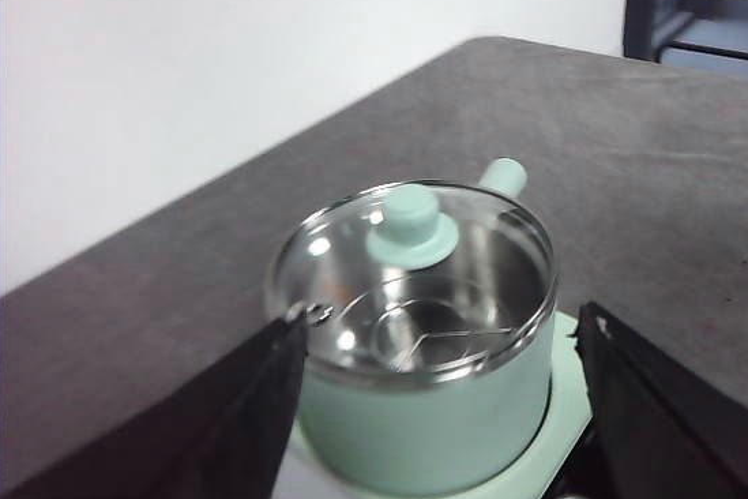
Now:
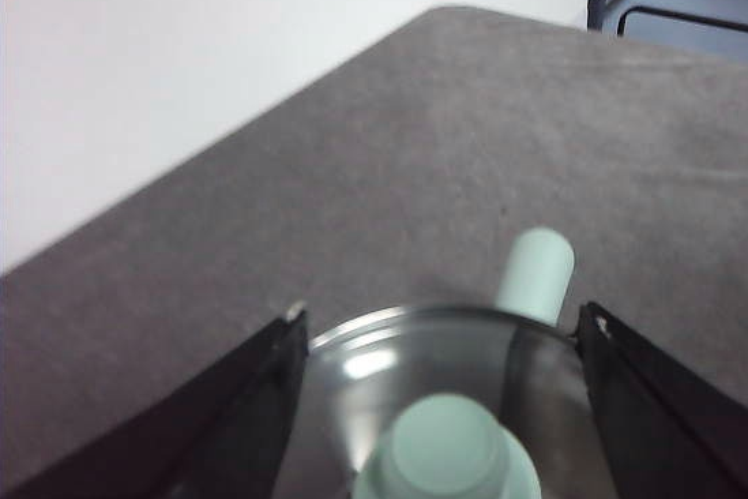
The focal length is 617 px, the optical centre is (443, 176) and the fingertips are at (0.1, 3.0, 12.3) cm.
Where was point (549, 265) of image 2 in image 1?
[510, 175]
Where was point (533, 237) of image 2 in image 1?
[502, 161]
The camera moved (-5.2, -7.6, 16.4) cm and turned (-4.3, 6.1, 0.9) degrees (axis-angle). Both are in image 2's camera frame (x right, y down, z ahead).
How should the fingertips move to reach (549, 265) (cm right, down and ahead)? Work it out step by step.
In image 1: (510, 175)
Lens distortion: small
With the camera's turn undone = (510, 175) rotated by (4.3, -6.1, -0.9) degrees = (444, 128)
Shift in y = 128 − 265 = -137 px
Pixels from centre = 128 − 176 = -48 px
Depth = (focal length × move down − pixels from centre × move ahead) ÷ shift = (617 × (-7.6) − (-48) × 16.4) ÷ (-137) = (-4689.2 − (-787.2)) ÷ (-137) = -3902 ÷ (-137) = 28.5 cm
Right of the camera = (x − centre x) × depth ÷ focal length = (549 − 443) × 28.5 ÷ 617 = 4.9 cm
Down from the camera = (y − centre y) × depth ÷ focal length = (265 − 176) × 28.5 ÷ 617 = 4.1 cm
From the fingertips = (right, down, depth) − fingertips = (4.9, 4.1, 28.5) − (0.1, 3.0, 12.3) = (4.8, 1.1, 16.2) cm
Between the fingers? no
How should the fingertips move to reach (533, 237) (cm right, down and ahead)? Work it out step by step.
In image 1: (502, 161)
Lens distortion: small
With the camera's turn undone = (502, 161) rotated by (4.3, -6.1, -0.9) degrees = (436, 114)
Shift in y = 114 − 237 = -123 px
Pixels from centre = 114 − 176 = -62 px
Depth = (focal length × move down − pixels from centre × move ahead) ÷ shift = (617 × (-7.6) − (-62) × 16.4) ÷ (-123) = (-4689.2 − (-1016.8)) ÷ (-123) = -3672.4 ÷ (-123) = 29.9 cm
Right of the camera = (x − centre x) × depth ÷ focal length = (533 − 443) × 29.9 ÷ 617 = 4.4 cm
Down from the camera = (y − centre y) × depth ÷ focal length = (237 − 176) × 29.9 ÷ 617 = 3.0 cm
From the fingertips = (right, down, depth) − fingertips = (4.4, 3.0, 29.9) − (0.1, 3.0, 12.3) = (4.3, 0.0, 17.6) cm
Between the fingers? no
